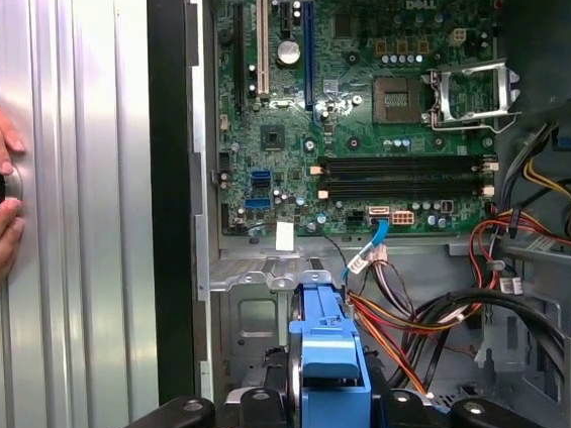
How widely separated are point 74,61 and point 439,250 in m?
0.384

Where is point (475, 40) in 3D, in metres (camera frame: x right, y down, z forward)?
(0.167, -0.153, 0.349)

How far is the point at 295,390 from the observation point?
0.120 metres

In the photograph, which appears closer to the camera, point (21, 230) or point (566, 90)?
point (566, 90)

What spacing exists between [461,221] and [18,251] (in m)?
0.414

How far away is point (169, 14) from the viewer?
7.93 inches

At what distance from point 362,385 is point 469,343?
302 millimetres

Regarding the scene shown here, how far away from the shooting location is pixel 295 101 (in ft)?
1.171

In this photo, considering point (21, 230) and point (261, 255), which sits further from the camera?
point (21, 230)

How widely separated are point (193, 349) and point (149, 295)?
0.635 feet

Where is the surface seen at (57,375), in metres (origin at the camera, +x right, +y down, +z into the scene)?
(-0.220, 0.155, 0.381)

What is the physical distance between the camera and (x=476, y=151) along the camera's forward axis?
352 mm

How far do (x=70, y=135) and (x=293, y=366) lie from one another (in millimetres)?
347

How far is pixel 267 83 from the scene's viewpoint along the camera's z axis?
13.59 inches

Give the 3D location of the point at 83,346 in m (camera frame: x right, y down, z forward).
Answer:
(-0.193, 0.127, 0.380)

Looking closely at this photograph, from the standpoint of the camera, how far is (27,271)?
0.382m

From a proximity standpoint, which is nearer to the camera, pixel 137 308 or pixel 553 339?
pixel 553 339

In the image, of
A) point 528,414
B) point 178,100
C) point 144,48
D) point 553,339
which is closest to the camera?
point 178,100

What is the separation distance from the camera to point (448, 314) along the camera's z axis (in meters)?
0.316

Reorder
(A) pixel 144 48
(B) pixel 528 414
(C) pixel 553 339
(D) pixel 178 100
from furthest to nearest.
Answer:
(A) pixel 144 48 > (B) pixel 528 414 > (C) pixel 553 339 > (D) pixel 178 100

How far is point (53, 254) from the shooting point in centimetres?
38.1

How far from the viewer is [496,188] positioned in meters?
0.356

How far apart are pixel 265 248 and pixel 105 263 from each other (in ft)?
0.509
